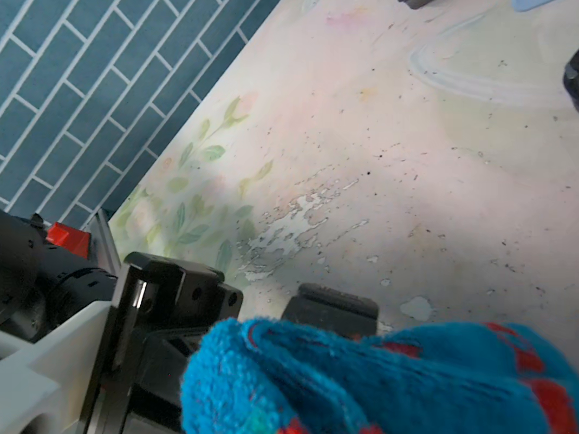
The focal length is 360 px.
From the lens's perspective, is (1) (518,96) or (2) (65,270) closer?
(2) (65,270)

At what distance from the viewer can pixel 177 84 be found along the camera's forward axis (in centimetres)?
64.3

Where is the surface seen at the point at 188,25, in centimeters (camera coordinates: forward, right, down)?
(61.2, -17.0, -29.0)

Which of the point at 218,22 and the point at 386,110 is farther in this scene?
the point at 218,22

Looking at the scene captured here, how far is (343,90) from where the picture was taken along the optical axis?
1.474ft

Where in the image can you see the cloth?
[431,418]

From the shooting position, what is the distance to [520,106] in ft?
1.098

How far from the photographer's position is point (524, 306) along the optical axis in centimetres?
26.4

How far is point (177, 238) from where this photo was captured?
0.487 metres

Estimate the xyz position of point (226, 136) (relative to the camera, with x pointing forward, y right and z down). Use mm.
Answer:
(536, -94, -106)

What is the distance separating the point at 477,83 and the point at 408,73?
6.9cm

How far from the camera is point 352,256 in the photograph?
1.119ft

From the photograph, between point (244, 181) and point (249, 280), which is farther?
point (244, 181)

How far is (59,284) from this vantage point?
0.183 m

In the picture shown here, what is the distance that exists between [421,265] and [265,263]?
150mm

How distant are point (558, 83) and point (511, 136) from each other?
0.047 m

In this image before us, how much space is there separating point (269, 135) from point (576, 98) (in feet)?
0.947

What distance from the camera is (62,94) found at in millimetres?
542
